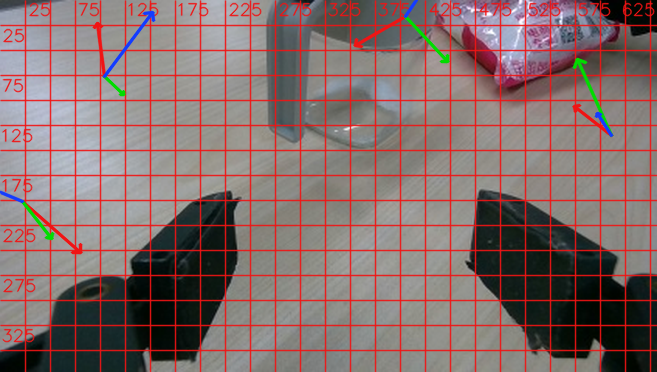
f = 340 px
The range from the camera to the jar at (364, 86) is 18.8 centimetres.
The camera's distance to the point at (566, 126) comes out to 25.4 centimetres.
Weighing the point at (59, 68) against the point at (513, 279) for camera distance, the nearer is the point at (513, 279).
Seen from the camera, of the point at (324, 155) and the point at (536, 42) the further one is the point at (536, 42).
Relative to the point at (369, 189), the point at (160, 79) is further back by 7.2 centimetres.
